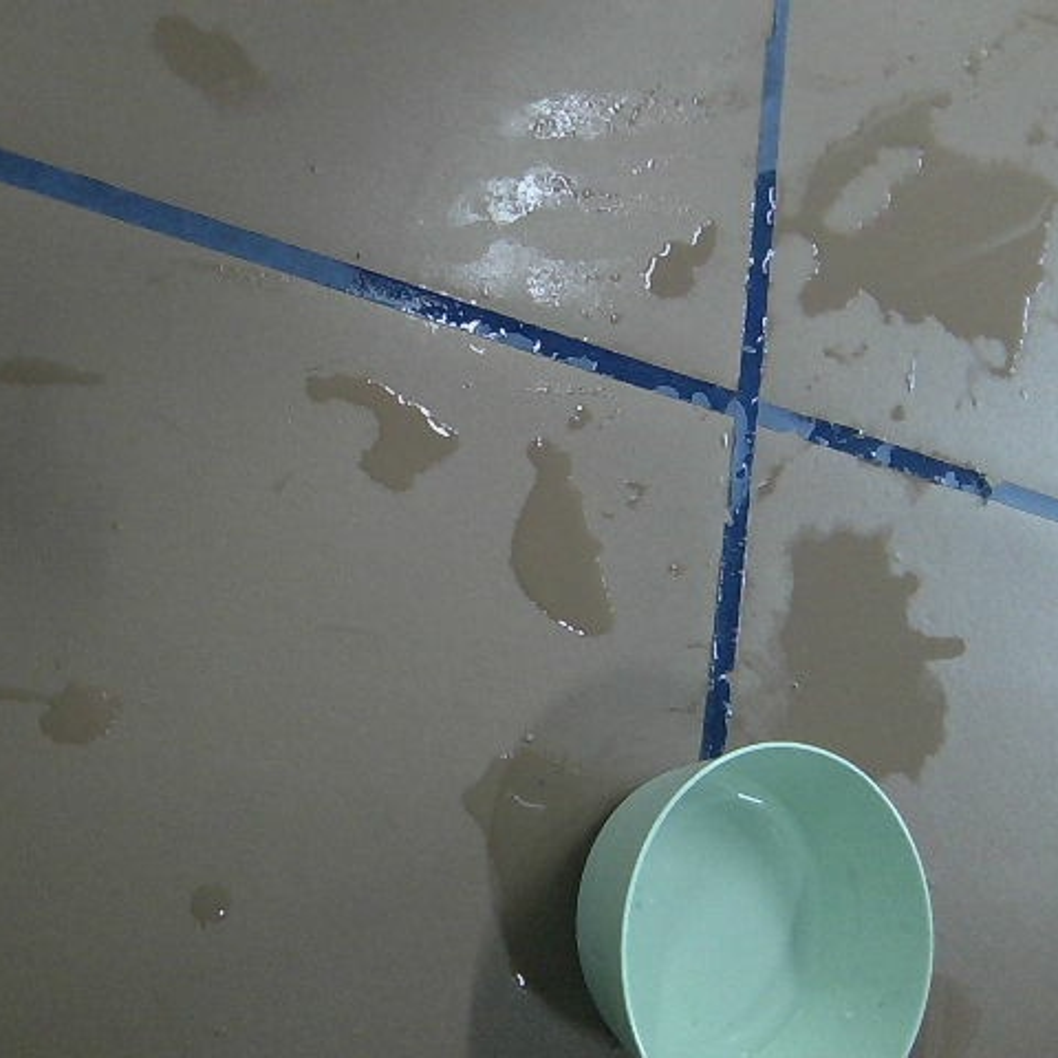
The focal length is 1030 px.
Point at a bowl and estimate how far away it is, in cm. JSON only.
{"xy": [754, 924], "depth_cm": 35.2}
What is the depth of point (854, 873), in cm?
34.6
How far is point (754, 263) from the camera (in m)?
0.40
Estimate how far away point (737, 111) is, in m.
0.40
